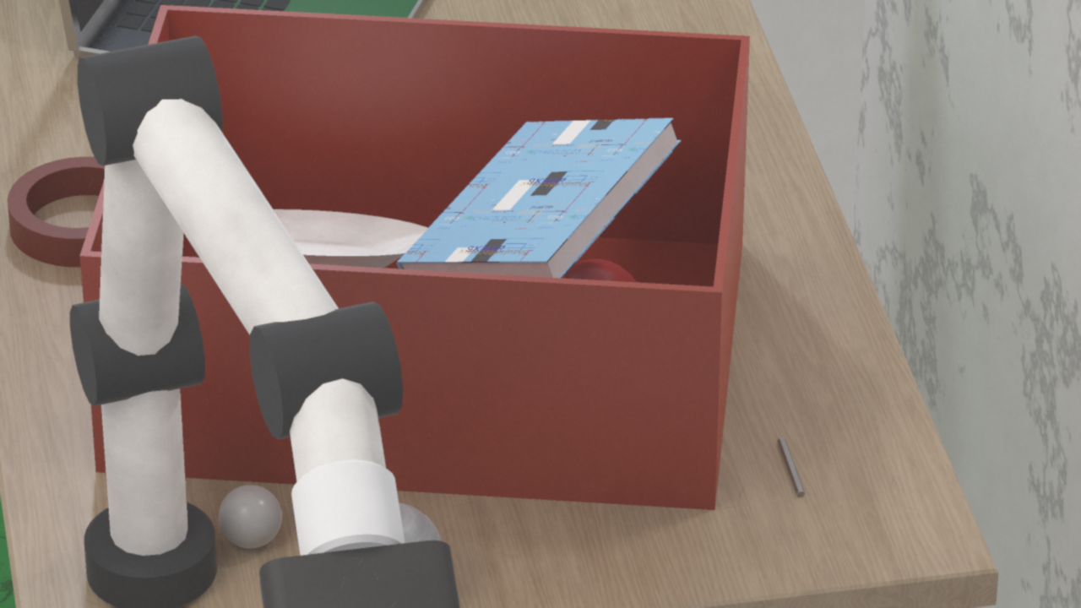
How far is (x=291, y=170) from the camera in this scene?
299.7 cm

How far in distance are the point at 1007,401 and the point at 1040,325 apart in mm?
138

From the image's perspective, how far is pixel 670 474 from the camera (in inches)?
108.12

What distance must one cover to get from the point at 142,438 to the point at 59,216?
450 mm

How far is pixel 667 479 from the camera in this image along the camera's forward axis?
274.9 centimetres

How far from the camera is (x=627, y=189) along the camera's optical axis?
109.52 inches

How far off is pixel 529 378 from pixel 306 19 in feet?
1.158

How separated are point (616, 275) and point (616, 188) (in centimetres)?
10.6

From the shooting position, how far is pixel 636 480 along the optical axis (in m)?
2.752

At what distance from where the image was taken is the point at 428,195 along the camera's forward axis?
299.8 centimetres

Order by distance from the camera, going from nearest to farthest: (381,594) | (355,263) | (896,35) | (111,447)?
(381,594) → (111,447) → (355,263) → (896,35)

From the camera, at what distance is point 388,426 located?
2.746 meters

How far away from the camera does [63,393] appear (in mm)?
2861

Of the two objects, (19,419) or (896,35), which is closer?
(19,419)

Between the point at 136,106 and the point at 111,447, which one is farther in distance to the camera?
the point at 111,447

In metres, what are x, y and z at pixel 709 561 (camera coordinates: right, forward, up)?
(0.106, 2.717, -0.162)

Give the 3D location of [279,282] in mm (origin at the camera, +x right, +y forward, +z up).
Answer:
(-141, 2331, 12)
